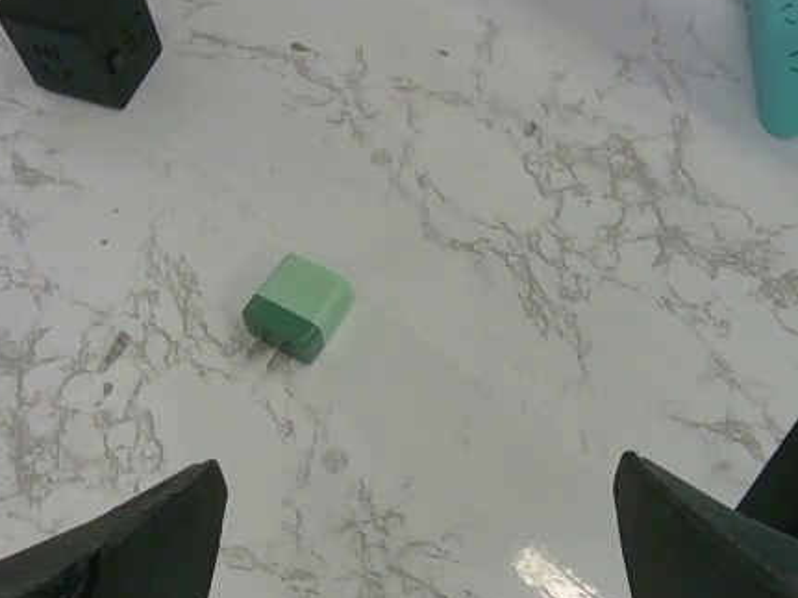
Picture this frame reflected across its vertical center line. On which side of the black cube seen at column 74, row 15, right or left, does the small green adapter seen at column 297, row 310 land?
left
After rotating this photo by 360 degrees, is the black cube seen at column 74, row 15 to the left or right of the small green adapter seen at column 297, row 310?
left
